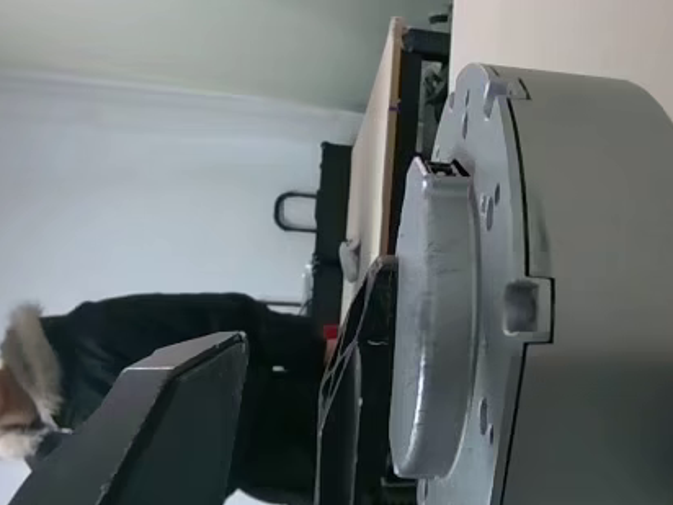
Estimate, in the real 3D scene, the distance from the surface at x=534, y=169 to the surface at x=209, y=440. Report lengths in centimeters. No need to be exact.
About 5 centimeters apart.

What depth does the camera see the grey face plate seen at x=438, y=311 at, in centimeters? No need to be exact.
9 centimeters, roughly.

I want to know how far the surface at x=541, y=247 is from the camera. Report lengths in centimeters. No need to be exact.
The depth is 8 centimeters.

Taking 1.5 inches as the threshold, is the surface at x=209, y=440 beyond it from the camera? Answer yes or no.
Yes.

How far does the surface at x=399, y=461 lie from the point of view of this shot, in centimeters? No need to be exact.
I'd estimate 11 centimeters.

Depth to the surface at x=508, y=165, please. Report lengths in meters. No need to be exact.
I'd estimate 0.08 meters.

